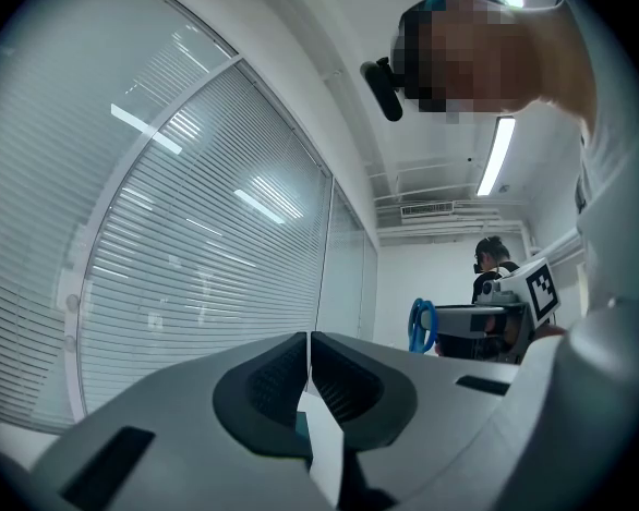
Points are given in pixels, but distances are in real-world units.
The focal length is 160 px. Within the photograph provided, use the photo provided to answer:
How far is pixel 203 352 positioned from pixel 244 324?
185 millimetres

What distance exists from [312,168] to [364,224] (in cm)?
127.4

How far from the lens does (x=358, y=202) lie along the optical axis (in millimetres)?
1921

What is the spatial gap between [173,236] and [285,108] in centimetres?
95.6

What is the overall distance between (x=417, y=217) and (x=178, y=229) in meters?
3.120

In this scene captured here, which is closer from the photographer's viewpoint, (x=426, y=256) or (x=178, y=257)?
(x=178, y=257)

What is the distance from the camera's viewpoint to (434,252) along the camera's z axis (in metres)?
2.896

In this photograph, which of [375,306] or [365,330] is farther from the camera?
[375,306]

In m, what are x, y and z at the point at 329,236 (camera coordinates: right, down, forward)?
(0.078, -0.139, 1.230)

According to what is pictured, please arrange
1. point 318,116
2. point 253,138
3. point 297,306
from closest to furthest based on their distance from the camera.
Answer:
point 253,138, point 297,306, point 318,116

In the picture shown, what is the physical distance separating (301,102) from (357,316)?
2059mm

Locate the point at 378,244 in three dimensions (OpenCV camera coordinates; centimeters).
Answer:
(117.3, -21.5, 316.6)

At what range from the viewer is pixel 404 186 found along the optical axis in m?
2.682

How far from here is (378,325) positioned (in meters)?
2.808

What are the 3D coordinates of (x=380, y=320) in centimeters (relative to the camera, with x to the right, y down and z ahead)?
(111.6, 119.6, 282.9)

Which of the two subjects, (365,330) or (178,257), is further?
(365,330)

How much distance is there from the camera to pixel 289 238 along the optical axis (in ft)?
2.745

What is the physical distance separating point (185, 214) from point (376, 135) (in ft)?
7.596

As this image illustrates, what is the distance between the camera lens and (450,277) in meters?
2.632

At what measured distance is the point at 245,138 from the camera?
1.929ft

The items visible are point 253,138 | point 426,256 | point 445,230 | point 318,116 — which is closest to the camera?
point 253,138

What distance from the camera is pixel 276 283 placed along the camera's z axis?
2.418ft

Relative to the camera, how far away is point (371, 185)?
2.778 metres
